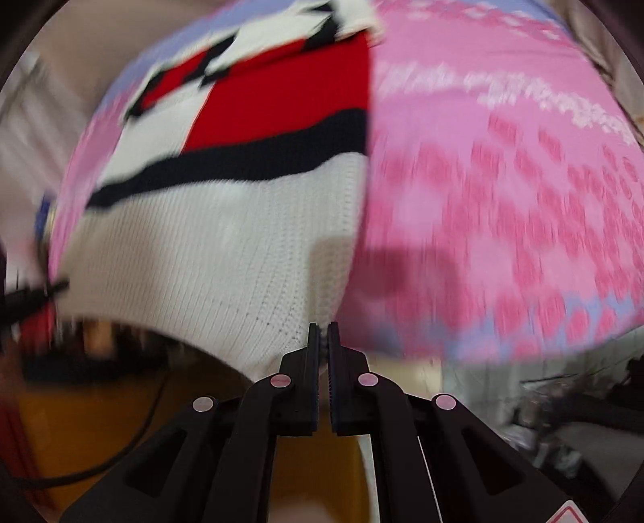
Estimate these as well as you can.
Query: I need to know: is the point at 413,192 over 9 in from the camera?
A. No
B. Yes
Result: A.
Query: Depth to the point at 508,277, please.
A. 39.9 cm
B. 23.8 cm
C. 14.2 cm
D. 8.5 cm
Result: C.
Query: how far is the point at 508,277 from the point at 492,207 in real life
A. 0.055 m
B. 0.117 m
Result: A.
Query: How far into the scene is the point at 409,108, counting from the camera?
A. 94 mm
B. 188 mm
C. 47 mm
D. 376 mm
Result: B.
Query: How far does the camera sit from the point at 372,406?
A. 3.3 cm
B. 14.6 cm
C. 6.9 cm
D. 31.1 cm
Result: C.
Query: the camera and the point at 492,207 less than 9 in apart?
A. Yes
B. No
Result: A.
